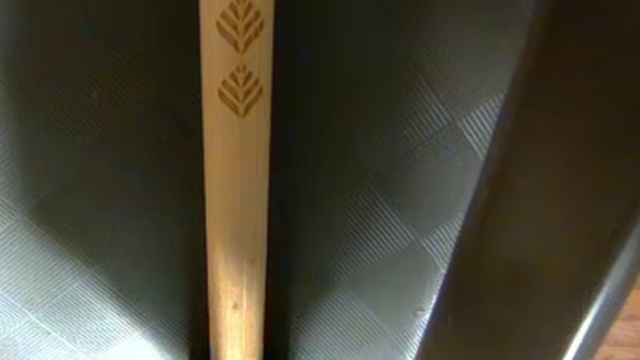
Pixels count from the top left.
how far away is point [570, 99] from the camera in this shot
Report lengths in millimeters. ~78 millimeters
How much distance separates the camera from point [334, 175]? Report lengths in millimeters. ~80 millimeters
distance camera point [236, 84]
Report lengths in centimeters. ~6.4 centimeters
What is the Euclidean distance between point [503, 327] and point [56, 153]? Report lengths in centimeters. ~6.9 centimeters
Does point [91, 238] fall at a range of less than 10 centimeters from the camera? yes
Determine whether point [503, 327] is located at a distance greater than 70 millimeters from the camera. yes
